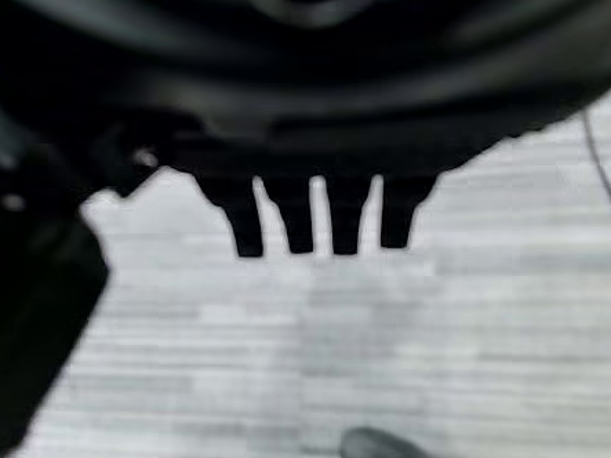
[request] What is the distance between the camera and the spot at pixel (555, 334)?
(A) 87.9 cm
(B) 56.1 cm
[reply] B
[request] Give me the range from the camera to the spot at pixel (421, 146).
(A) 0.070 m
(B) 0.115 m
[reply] A
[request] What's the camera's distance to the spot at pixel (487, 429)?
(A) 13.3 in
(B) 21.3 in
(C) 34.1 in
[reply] B
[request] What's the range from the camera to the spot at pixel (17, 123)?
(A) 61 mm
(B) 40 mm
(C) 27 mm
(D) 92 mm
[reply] D
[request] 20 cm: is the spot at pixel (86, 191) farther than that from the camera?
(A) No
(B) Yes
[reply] A
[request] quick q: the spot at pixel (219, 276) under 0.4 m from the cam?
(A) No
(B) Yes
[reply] A
